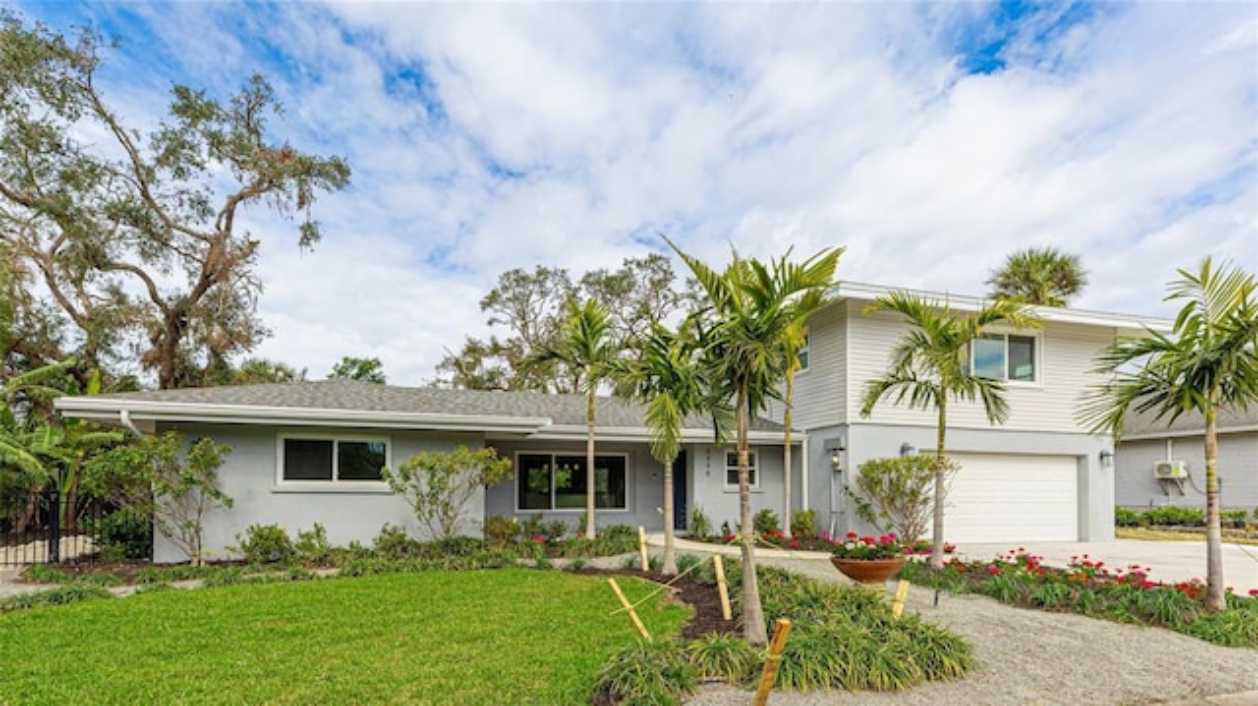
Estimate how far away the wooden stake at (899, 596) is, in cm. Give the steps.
Edge pixels: (905, 580), (894, 617)
True size ≈ 32.4 cm
Apparent size = √((905 − 894)² + (617 − 580)²) = 39 px
Focal length ≈ 710 px
Distance = focal length × true size / apparent size = 710 × 32.4 / 39 = 589.8 cm
